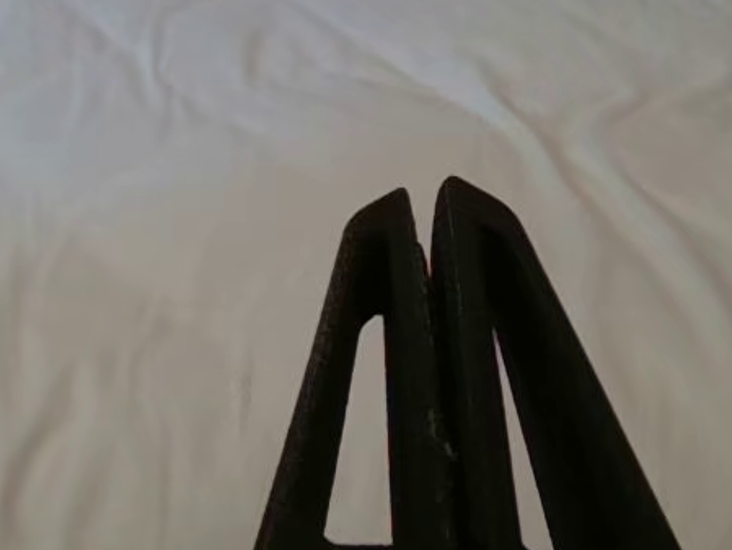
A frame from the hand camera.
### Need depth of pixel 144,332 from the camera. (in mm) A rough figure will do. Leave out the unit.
461

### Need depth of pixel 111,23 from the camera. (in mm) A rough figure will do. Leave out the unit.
640

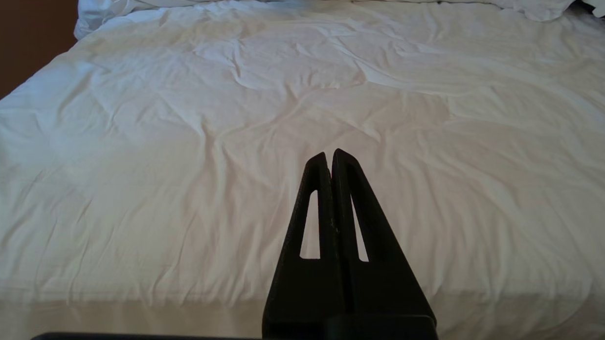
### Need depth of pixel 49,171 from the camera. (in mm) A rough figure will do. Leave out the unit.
515

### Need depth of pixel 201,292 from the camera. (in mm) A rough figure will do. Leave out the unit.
386

